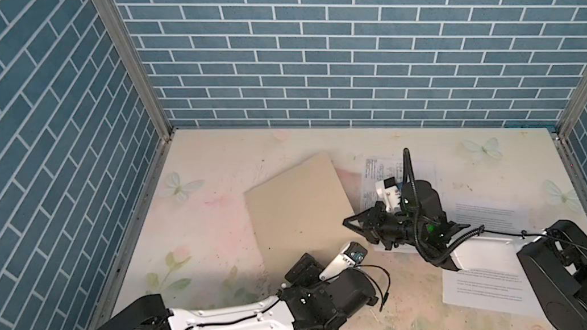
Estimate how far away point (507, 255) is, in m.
0.591
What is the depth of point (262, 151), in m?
1.189
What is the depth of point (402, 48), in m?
1.074
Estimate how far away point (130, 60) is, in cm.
107.2
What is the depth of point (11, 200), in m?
0.695
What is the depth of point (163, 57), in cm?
109.5
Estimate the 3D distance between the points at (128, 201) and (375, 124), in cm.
71.2
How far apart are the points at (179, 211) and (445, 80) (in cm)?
78.2
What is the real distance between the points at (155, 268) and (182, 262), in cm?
6.0
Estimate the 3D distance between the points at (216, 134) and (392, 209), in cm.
63.6
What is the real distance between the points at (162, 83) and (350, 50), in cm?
52.9
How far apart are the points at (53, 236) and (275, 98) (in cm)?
62.6
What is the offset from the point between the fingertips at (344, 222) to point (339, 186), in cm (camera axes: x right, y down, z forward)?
-1.2, -7.4, 7.9
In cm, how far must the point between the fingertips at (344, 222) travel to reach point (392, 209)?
11.2
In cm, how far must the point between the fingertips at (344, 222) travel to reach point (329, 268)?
15.7
